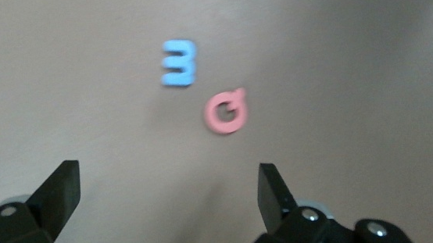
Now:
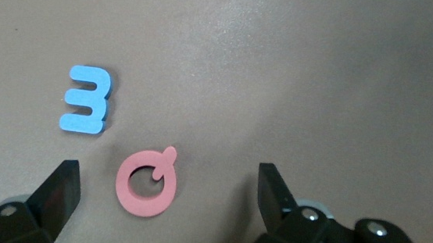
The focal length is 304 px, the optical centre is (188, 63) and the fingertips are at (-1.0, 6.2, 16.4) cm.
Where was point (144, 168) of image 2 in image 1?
[223, 103]
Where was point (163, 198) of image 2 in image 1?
[239, 120]
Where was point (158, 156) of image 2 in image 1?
[232, 95]
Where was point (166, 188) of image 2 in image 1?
[240, 114]
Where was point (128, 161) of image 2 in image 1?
[212, 100]
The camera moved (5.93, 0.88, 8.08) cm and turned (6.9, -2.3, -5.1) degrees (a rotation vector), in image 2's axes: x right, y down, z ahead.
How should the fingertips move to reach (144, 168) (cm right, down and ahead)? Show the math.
Same point in image 1: (223, 103)
Lens distortion: small
Corrected for the turn = (223, 103) rotated by (-6.9, 2.3, 5.1) degrees = (231, 145)
Parallax in x = 231 - 144 = 87 px
Pixels from centre = 231 - 188 = 43 px
Depth = (focal length * move right - pixels from centre * move ahead) / parallax = (304 * 5.93 - 43 * 8.08) / 87 = (1802.72 - 347.44) / 87 = 1455.28 / 87 = 16.7 cm
Right of the camera = (x - centre x) * depth / focal length = (144 - 188) * 16.7 / 304 = -2.4 cm
Down from the camera = (y - centre y) * depth / focal length = (168 - 63) * 16.7 / 304 = 5.8 cm
Offset = (right, down, depth) - fingertips = (-2.4, 5.8, 16.7) - (-1.0, 6.2, 16.4) = (-1.4, -0.4, 0.3) cm
Would the fingertips close on that exact spot? yes
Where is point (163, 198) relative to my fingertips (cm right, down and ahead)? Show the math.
Same point in image 1: (239, 120)
Lens distortion: small
Corrected for the turn = (239, 120) rotated by (-6.9, 2.3, 5.1) degrees = (246, 165)
Parallax in x = 246 - 163 = 83 px
Pixels from centre = 246 - 188 = 58 px
Depth = (focal length * move right - pixels from centre * move ahead) / parallax = (304 * 5.93 - 58 * 8.08) / 83 = (1802.72 - 468.64) / 83 = 1334.08 / 83 = 16.1 cm
Right of the camera = (x - centre x) * depth / focal length = (163 - 188) * 16.1 / 304 = -1.3 cm
Down from the camera = (y - centre y) * depth / focal length = (198 - 63) * 16.1 / 304 = 7.1 cm
Offset = (right, down, depth) - fingertips = (-1.3, 7.1, 16.1) - (-1.0, 6.2, 16.4) = (-0.3, 0.9, -0.3) cm
Would the fingertips close on that exact spot? yes
